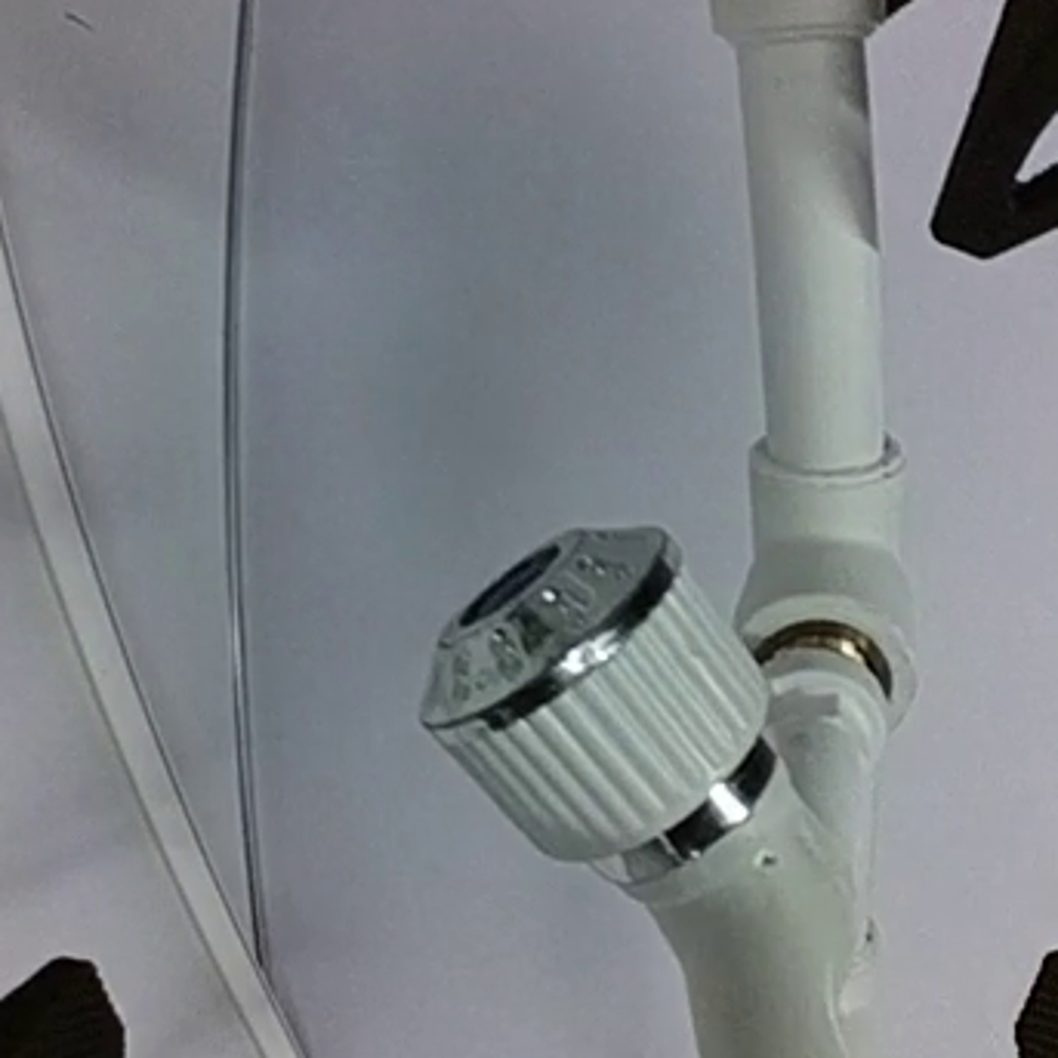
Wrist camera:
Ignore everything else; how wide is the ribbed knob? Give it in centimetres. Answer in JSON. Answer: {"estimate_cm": 3.5}
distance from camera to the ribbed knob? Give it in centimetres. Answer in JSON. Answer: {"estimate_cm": 11.9}
